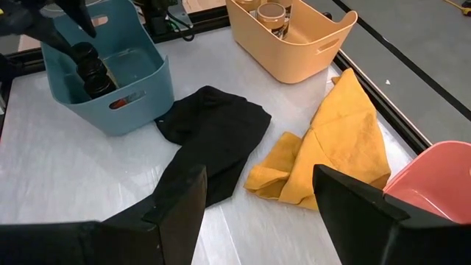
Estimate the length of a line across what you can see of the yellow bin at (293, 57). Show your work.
Actual size ≈ 24.7 cm
Opposite edges: (236, 41), (343, 41)
Size in the image = 343 − 236 = 107 px
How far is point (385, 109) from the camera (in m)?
0.466
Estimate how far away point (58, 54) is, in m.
0.481
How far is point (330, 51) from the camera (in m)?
0.480
